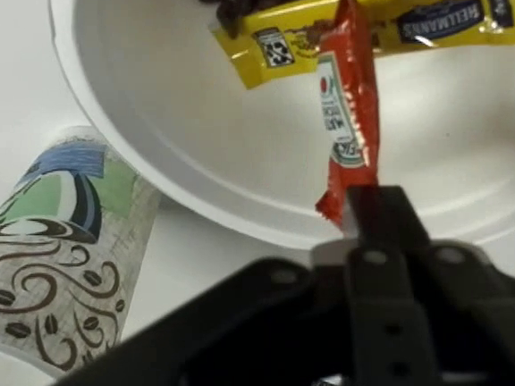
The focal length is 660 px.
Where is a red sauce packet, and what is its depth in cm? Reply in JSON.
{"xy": [356, 96], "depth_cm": 17.1}
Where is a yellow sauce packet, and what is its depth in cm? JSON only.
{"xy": [445, 16], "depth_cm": 18.9}
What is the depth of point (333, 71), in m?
0.176
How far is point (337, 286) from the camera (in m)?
0.125
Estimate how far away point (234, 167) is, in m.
0.240
